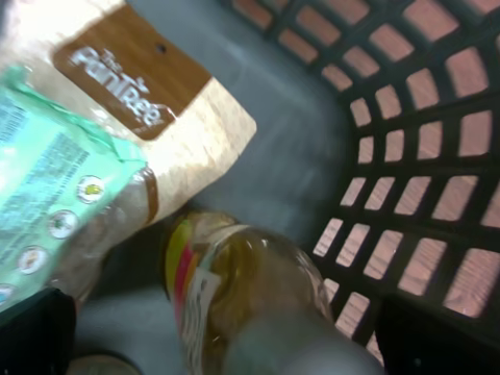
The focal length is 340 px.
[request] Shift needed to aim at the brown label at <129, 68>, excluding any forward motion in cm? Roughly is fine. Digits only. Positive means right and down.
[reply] (-5, -5)
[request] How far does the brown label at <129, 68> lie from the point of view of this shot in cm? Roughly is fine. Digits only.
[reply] 19
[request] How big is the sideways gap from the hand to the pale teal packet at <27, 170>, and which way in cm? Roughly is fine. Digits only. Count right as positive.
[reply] -9
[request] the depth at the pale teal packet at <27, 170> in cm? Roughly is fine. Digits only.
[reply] 15
